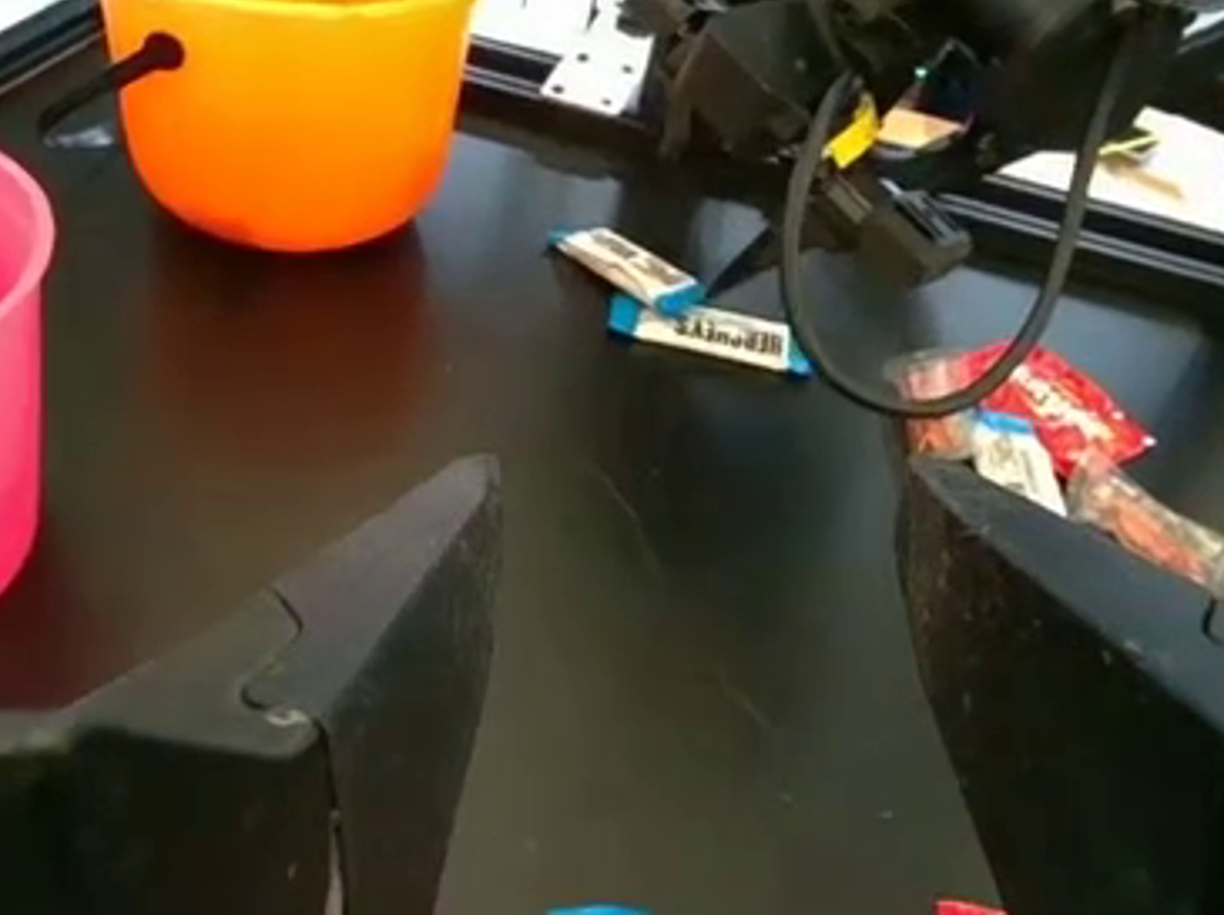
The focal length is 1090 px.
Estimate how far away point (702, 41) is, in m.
0.425
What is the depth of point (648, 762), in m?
0.335
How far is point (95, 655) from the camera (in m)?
0.334
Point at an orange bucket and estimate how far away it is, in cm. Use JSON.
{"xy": [337, 55], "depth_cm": 42.9}
